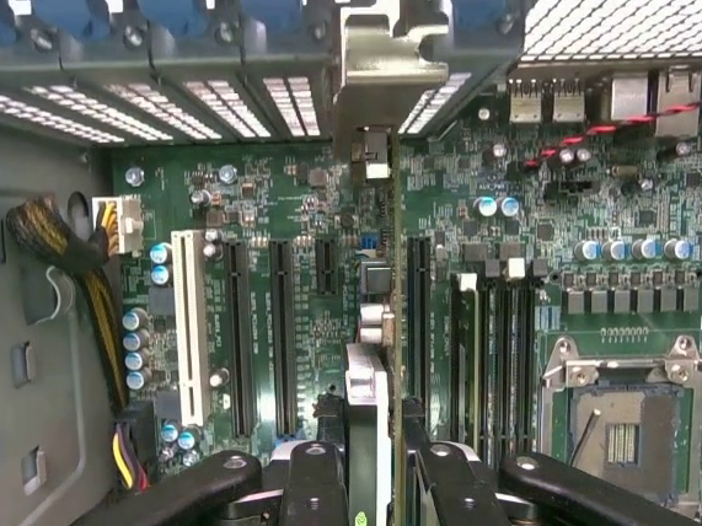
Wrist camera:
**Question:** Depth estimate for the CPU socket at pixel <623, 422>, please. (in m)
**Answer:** About 0.226 m from the camera.

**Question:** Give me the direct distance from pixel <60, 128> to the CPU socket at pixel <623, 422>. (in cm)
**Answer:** They're about 26.4 cm apart.

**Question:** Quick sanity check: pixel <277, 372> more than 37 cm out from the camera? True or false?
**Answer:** False

